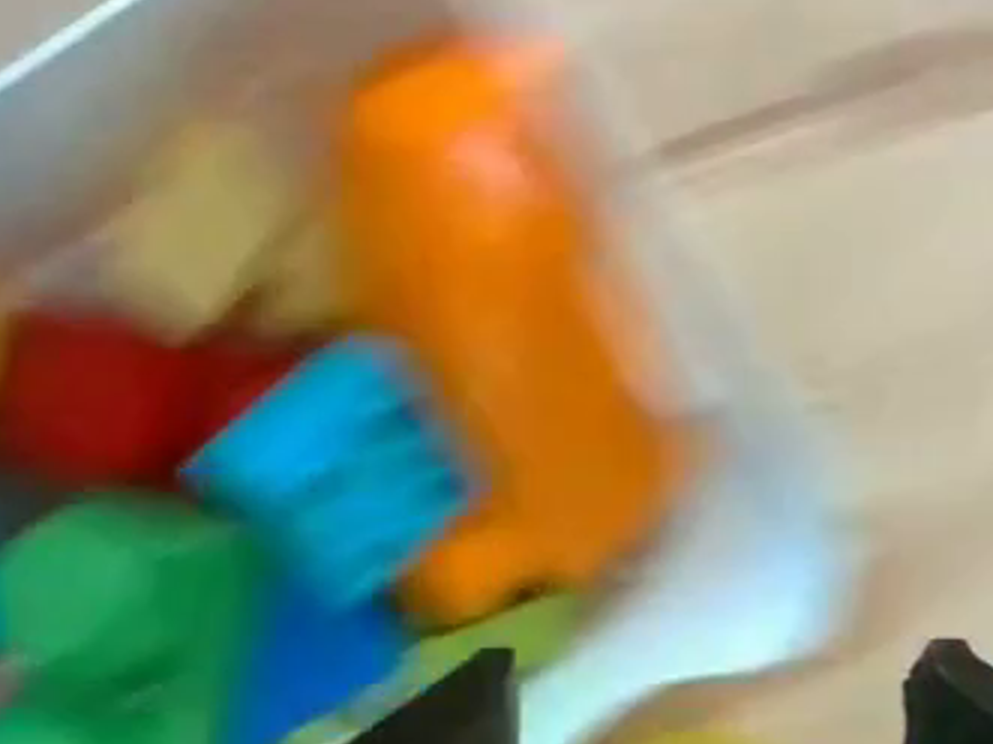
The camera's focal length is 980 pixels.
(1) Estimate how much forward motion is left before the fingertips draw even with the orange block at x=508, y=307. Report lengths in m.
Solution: ~0.056 m
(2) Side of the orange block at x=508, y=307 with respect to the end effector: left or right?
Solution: left
